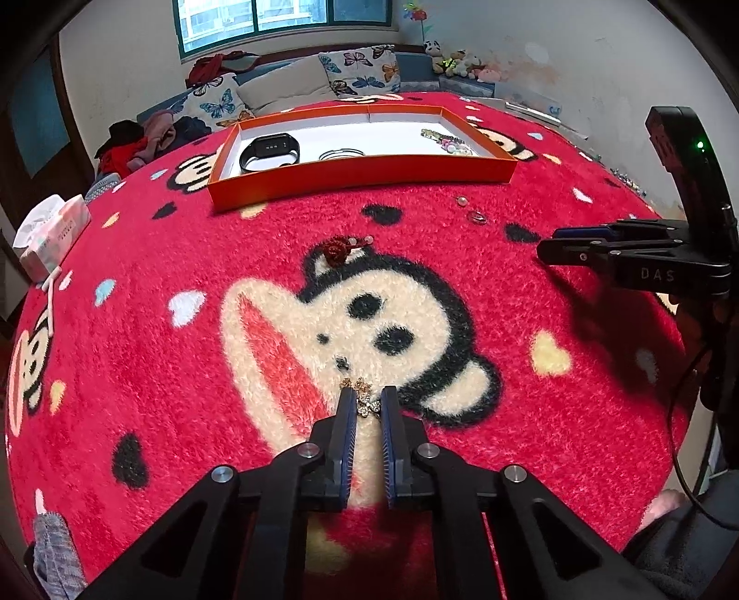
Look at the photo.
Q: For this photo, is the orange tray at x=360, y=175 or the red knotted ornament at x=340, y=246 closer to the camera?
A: red knotted ornament
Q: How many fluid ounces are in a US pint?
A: 16 fluid ounces
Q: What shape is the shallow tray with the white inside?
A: Rectangular
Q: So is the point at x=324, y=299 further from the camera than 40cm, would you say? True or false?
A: false
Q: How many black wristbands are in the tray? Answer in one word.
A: One
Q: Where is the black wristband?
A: In the orange-rimmed tray
